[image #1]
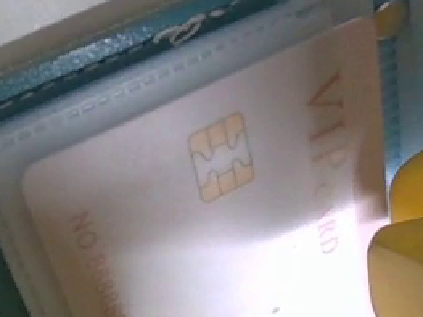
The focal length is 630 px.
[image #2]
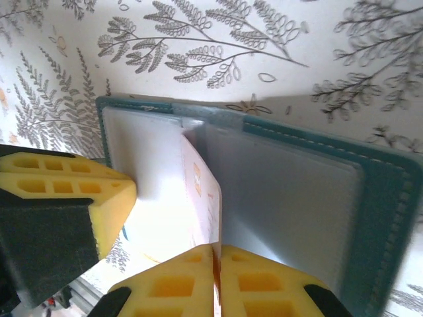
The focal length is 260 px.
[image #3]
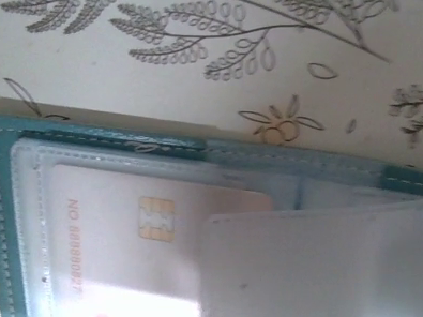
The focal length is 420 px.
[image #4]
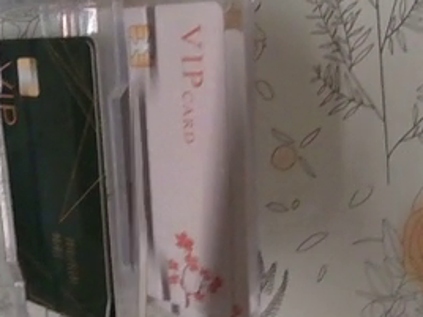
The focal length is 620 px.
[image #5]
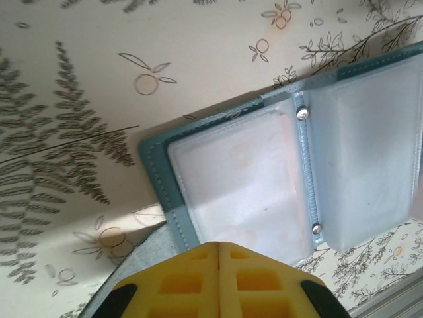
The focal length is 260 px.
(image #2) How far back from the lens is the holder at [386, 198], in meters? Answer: 0.086
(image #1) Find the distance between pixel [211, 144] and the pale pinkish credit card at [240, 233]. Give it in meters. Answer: 0.016
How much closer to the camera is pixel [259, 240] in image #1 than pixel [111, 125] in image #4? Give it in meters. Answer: 0.066
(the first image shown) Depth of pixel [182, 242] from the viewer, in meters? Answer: 0.089
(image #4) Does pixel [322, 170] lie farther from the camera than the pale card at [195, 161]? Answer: yes
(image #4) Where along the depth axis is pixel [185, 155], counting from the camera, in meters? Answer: 0.165
